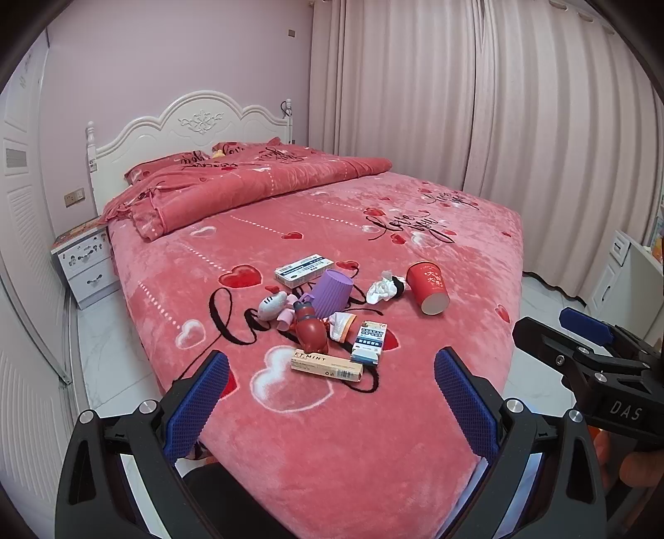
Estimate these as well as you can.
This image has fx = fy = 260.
With axes x right, y down, z forward, give the vector in cm that goes from the camera to the dark red toy.
(-2.7, 5.8, 34.3)
What are the coordinates, in cm, of the small plush in a camera-centered frame with axes x right, y down, z forward?
(-8.6, 3.0, 37.3)
